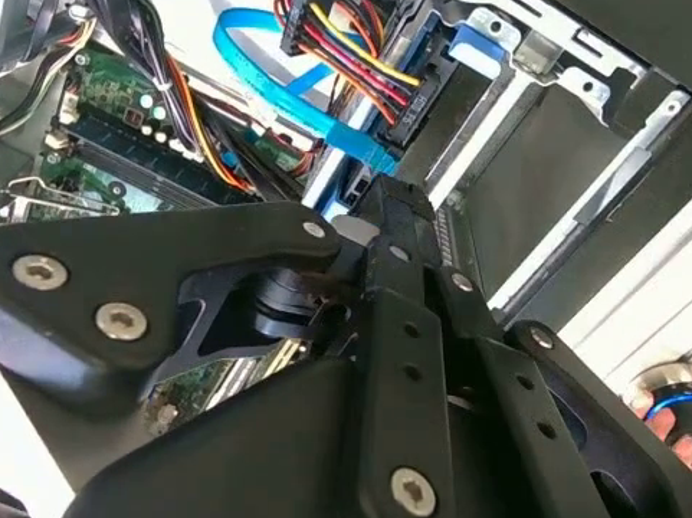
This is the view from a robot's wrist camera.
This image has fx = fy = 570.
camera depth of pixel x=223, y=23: 8 inches
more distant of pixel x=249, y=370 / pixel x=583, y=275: pixel x=249, y=370
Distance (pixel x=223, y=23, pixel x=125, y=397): 6 inches
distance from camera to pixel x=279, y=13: 8 inches
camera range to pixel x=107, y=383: 3 inches
